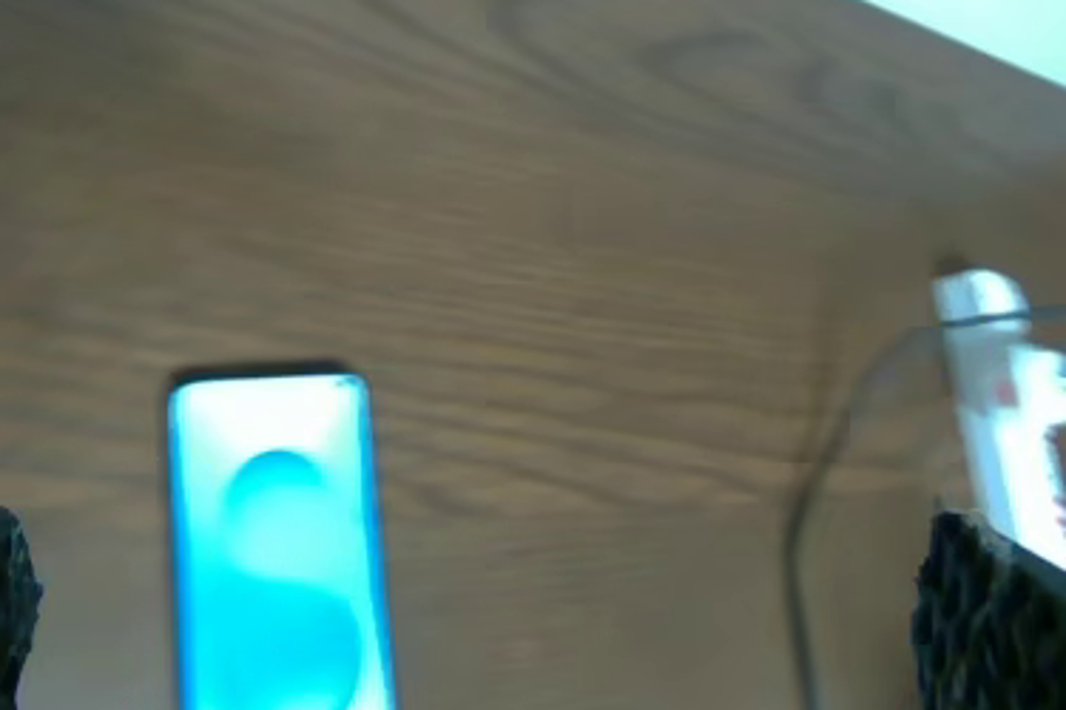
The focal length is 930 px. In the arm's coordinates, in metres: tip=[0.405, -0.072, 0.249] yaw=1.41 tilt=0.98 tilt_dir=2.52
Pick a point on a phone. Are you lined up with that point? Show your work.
Phone: at (288, 688)
Going straight down, the gripper lands at: (51, 598)
Gap right in the picture ≈ 0.079 m
Gap up in the picture ≈ -0.029 m
Picture right, in the arm's axes = (cos(yaw), sin(yaw)) = (cos(1.41), sin(1.41)) = (0.160, 0.987)
Picture up, in the arm's axes = (-sin(yaw), cos(yaw)) = (-0.987, 0.160)
Move = gap right × picture right + gap up × picture up = 0.079 × (0.160, 0.987) + (-0.029) × (-0.987, 0.160) = (0.041, 0.073) m
New position = tip + move = (0.405, -0.072) + (0.041, 0.073) = (0.446, 0.001) m
Length of the move = √(0.041² + 0.073²) = 0.084 m
Lined up (within 0.02 m)? 0.084 ≥ 0.02, so no
